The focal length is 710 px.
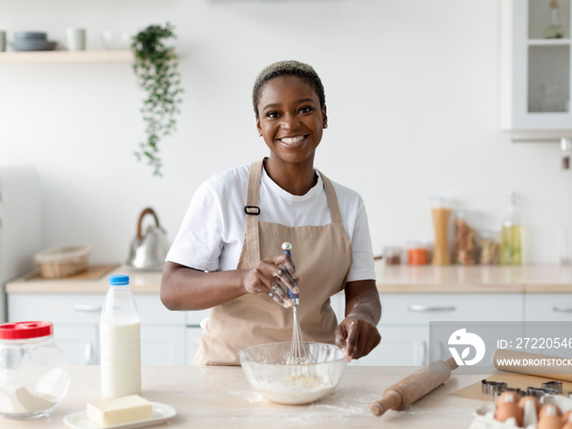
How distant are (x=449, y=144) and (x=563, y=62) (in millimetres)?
598

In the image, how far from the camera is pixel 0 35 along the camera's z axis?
3.16 m

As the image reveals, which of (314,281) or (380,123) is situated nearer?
(314,281)

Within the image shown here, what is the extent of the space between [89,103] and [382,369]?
2242 millimetres

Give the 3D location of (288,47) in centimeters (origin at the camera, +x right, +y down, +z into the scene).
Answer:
(1, -77, 327)

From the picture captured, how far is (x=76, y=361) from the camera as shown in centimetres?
285

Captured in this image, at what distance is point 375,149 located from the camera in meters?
3.31

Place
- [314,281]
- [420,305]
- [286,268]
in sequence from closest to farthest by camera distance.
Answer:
[286,268] < [314,281] < [420,305]

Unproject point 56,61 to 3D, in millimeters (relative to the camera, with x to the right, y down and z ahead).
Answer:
(-1015, -678, 3118)

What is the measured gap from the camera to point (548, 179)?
330 cm

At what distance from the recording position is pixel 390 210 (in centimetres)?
333

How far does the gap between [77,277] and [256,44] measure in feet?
4.34

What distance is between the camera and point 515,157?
130 inches

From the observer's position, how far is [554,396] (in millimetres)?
1173

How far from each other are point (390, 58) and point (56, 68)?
61.3 inches

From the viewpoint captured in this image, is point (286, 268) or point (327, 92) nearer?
point (286, 268)

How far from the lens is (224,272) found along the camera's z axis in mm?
1578

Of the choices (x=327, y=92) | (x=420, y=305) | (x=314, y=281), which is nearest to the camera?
(x=314, y=281)

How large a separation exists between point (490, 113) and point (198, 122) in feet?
4.46

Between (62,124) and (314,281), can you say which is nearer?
(314,281)

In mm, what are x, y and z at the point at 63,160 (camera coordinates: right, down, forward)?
(-1057, -259, 3344)

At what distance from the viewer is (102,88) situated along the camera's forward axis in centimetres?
331

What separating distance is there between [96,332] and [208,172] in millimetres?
924
